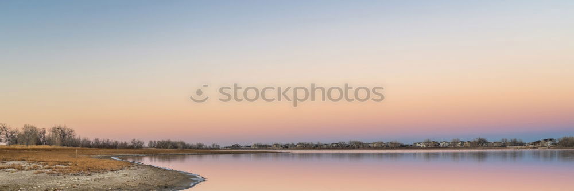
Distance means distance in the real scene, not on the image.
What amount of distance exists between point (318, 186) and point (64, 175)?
56.2 ft

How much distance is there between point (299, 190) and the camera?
29.7m

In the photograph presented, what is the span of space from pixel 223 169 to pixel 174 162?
22.7 meters

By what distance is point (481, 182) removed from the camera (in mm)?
36156

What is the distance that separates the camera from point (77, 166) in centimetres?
3750

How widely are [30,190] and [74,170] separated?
11620mm

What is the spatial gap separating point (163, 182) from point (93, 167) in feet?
31.8

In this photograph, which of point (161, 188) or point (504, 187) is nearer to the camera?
point (161, 188)

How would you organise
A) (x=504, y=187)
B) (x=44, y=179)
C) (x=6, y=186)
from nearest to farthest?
(x=6, y=186) < (x=44, y=179) < (x=504, y=187)

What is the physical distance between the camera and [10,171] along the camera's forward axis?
2986cm

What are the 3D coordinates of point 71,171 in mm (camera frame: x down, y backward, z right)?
(5376, -31766, -15292)

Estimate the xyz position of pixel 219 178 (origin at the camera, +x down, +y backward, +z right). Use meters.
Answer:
(7.16, -38.53, -5.80)

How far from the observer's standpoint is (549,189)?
31.4 meters

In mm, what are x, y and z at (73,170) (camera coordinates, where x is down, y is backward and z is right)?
(5432, -32344, -15446)

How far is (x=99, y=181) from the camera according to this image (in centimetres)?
2753

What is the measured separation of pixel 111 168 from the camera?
38969mm

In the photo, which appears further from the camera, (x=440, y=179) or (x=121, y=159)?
(x=121, y=159)

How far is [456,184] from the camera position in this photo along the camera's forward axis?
34.1m

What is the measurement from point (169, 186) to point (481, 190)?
68.4ft

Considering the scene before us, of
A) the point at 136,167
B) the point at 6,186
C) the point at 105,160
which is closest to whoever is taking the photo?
the point at 6,186

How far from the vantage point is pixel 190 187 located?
29547mm

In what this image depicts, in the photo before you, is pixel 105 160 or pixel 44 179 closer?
pixel 44 179

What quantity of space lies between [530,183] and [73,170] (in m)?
35.0
